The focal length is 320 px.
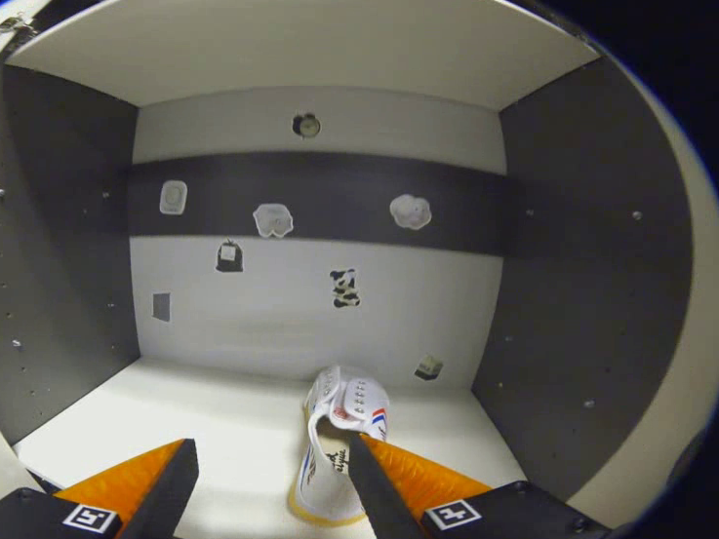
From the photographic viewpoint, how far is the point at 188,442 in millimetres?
112

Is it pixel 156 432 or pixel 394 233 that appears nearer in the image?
pixel 156 432

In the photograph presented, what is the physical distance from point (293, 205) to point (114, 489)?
0.34 metres

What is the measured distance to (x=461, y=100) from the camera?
0.34 metres

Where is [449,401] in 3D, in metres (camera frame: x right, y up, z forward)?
(0.126, -0.181, 0.355)

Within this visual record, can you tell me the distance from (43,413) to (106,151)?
361mm

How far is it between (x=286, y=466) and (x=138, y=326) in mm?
316

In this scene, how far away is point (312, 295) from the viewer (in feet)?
1.19

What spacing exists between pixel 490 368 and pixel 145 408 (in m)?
0.41

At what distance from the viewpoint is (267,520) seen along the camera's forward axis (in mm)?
140

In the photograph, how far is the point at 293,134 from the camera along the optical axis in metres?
0.34

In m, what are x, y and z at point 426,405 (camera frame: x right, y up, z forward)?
(0.092, -0.180, 0.340)

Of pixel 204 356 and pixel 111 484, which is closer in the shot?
pixel 111 484

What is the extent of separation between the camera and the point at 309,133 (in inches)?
13.35

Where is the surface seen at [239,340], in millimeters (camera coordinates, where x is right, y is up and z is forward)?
(-152, -104, 367)

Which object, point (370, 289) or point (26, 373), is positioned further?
point (370, 289)

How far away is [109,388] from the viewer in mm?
258

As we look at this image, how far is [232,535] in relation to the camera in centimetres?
11.8

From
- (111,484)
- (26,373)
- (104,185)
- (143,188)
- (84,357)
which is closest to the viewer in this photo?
(111,484)

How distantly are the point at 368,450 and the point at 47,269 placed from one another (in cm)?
32.8

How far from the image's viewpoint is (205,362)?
36.8 cm

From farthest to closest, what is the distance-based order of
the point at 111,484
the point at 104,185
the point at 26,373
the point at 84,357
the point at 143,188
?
the point at 143,188, the point at 104,185, the point at 84,357, the point at 26,373, the point at 111,484

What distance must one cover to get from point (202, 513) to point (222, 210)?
0.36 metres
